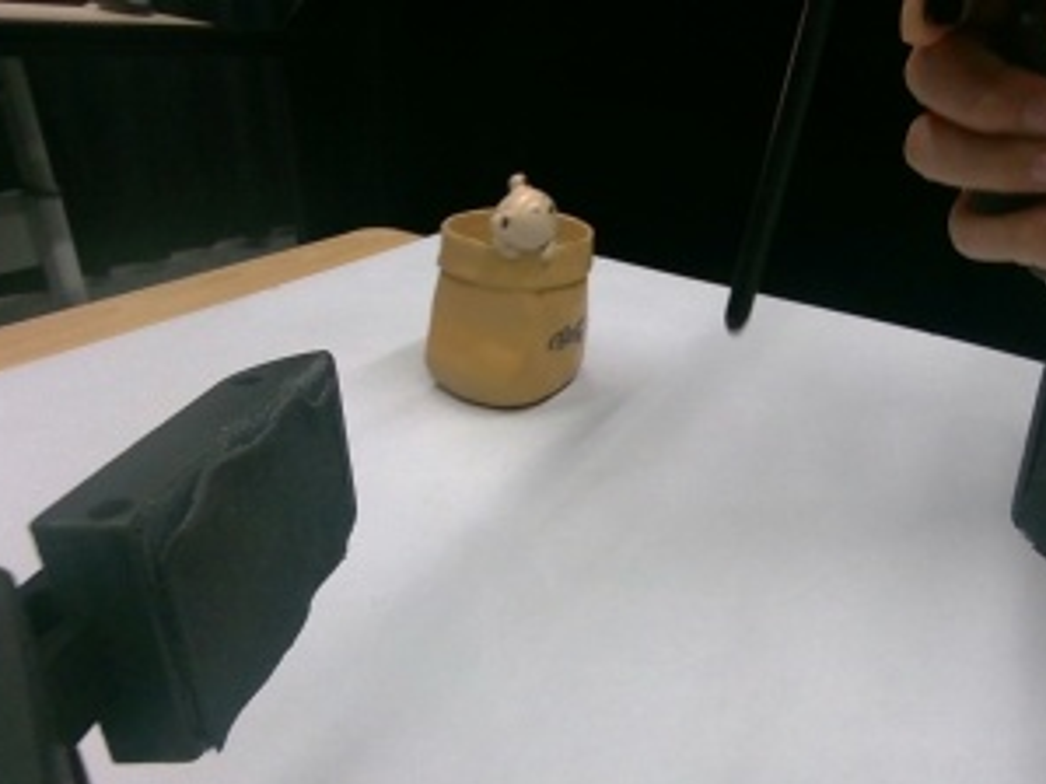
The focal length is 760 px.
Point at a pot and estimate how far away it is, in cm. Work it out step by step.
Location: (509, 306)
Endpoints: (497, 408), (526, 182)
Size in the image = √((526 - 497)² + (408 - 182)²) = 228 px
Real size ≈ 10.4 cm
Distance from the camera = focal length × real size / size in the image = 760 × 10.4 / 228 = 34.7 cm
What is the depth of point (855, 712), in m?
0.23
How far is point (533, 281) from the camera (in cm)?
34.1
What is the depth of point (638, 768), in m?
0.20
